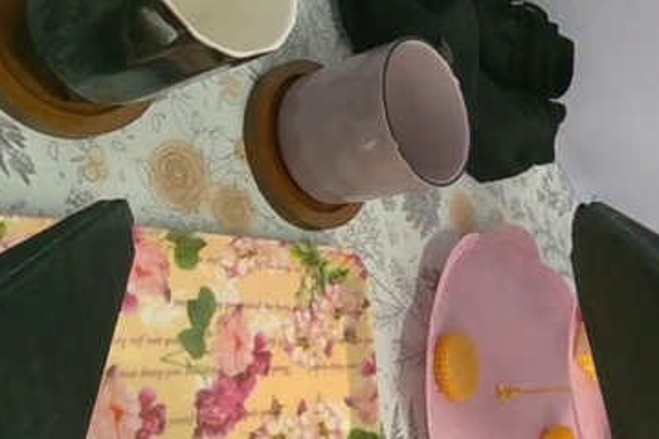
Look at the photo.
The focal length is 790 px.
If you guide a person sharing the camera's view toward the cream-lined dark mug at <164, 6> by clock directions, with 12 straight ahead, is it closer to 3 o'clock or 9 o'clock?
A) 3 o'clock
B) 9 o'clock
B
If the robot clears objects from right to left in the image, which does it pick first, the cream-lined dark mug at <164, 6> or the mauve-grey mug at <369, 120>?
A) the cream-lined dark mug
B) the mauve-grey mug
B
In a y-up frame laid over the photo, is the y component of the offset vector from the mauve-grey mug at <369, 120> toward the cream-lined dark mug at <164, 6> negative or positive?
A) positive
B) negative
A
